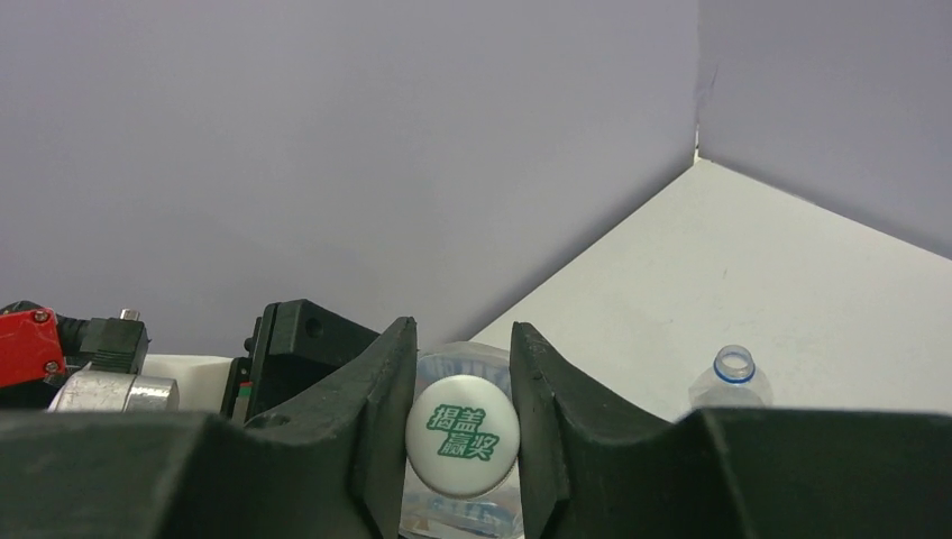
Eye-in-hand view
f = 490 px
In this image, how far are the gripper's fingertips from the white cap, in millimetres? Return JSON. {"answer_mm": 37}
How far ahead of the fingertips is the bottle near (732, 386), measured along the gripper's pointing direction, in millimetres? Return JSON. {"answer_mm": 99}
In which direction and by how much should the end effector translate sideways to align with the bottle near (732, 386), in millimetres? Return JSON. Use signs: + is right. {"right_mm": 217}
